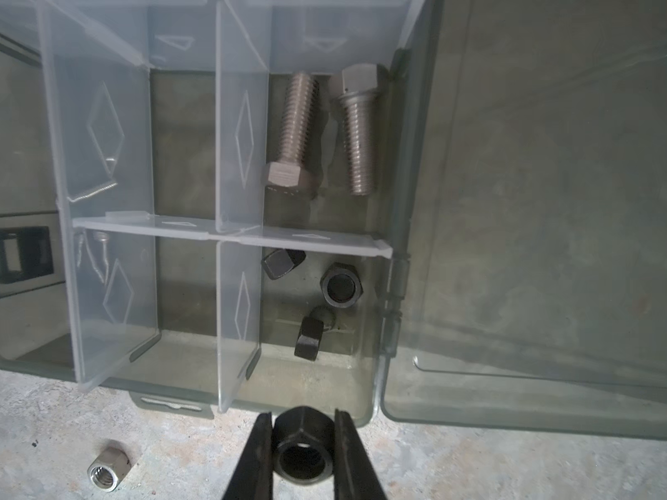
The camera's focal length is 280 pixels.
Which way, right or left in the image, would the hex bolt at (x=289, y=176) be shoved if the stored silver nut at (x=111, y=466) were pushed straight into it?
right
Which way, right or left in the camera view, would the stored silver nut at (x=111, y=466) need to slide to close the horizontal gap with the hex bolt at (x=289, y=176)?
right
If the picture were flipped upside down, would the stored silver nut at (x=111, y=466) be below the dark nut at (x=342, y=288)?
no
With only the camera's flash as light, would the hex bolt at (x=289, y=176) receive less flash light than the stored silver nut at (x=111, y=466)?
no
